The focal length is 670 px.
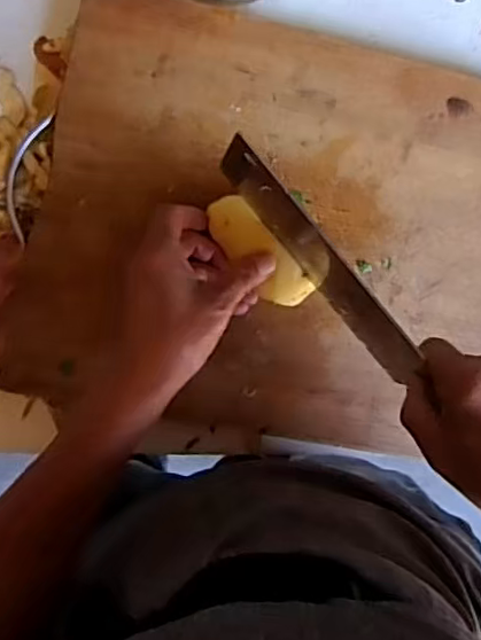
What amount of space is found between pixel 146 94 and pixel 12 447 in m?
0.30

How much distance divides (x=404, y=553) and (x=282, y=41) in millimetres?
399

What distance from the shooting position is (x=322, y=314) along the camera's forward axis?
55.7cm

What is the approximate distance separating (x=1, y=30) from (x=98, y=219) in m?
0.17

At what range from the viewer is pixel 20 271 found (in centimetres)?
52.8

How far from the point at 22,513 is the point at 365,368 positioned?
0.28 meters

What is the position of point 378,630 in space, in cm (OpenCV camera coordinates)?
(6.6, 14.3, 32.3)

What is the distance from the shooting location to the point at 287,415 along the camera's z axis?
556 mm

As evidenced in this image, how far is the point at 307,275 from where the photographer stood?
498 millimetres

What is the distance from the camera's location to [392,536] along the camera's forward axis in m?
0.46

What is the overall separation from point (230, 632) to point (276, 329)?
0.27 metres

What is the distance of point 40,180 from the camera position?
1.771ft

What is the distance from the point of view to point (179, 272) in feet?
1.51

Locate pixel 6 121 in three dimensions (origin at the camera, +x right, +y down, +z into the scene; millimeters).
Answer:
(-184, -161, 540)

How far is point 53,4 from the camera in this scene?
1.771ft

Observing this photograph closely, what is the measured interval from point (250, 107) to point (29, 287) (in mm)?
225

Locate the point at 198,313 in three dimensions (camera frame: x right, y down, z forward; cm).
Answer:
(-2.6, -0.7, 45.1)

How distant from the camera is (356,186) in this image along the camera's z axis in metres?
0.55
